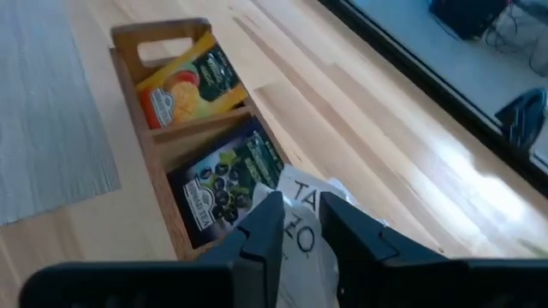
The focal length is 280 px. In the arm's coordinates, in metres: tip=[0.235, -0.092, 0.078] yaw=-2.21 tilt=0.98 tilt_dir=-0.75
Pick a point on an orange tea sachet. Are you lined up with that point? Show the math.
Orange tea sachet: pixel (184, 85)
Spot straight below the gripper: (306, 201)
Gap right in the picture ≈ -0.073 m
Gap up in the picture ≈ 0.109 m
Picture right, in the arm's axes = (cos(yaw), sin(yaw)) = (cos(-2.21), sin(-2.21)) = (-0.597, -0.803)
Picture up, in the arm's axes = (-sin(yaw), cos(yaw)) = (0.803, -0.597)
Move = gap right × picture right + gap up × picture up = -0.073 × (-0.597, -0.803) + 0.109 × (0.803, -0.597) = (0.131, -0.006) m
New position = tip + move = (0.235, -0.092) + (0.131, -0.006) = (0.366, -0.098) m
Length of the move = √(0.131² + (-0.006)²) = 0.131 m
Lined up (within 0.02 m)? 0.131 ≥ 0.02, so no
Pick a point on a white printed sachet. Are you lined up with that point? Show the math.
White printed sachet: pixel (304, 224)
Spot straight below the gripper: (306, 201)
Gap right in the picture ≈ -0.002 m
Gap up in the picture ≈ -0.012 m
Picture right, in the arm's axes = (cos(yaw), sin(yaw)) = (cos(-2.21), sin(-2.21)) = (-0.597, -0.803)
Picture up, in the arm's axes = (-sin(yaw), cos(yaw)) = (0.803, -0.597)
Move = gap right × picture right + gap up × picture up = -0.002 × (-0.597, -0.803) + (-0.012) × (0.803, -0.597) = (-0.008, 0.009) m
New position = tip + move = (0.235, -0.092) + (-0.008, 0.009) = (0.227, -0.083) m
Length of the move = √((-0.008)² + 0.009²) = 0.012 m
Lined up (within 0.02 m)? 0.012 < 0.02, so yes
